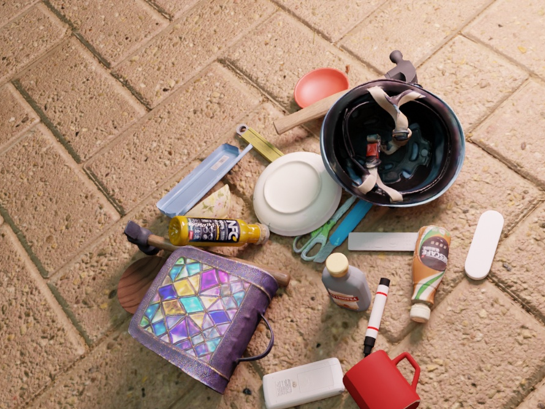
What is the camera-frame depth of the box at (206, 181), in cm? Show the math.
Edge pixels: (169, 217), (248, 145)
Actual size parallel to the image plane ≈ 21.5 cm
Apparent size = √((248 − 169)² + (217 − 145)²) = 107 px
Focal length ≈ 560 px
Depth = focal length × actual size / apparent size = 560 × 21.5 / 107 = 112.5 cm
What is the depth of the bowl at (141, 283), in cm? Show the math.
Edge pixels: (157, 255), (124, 309)
Actual size parallel to the image plane ≈ 12.1 cm
Apparent size = √((157 − 124)² + (309 − 255)²) = 63 px
Depth = focal length × actual size / apparent size = 560 × 12.1 / 63 = 107.6 cm
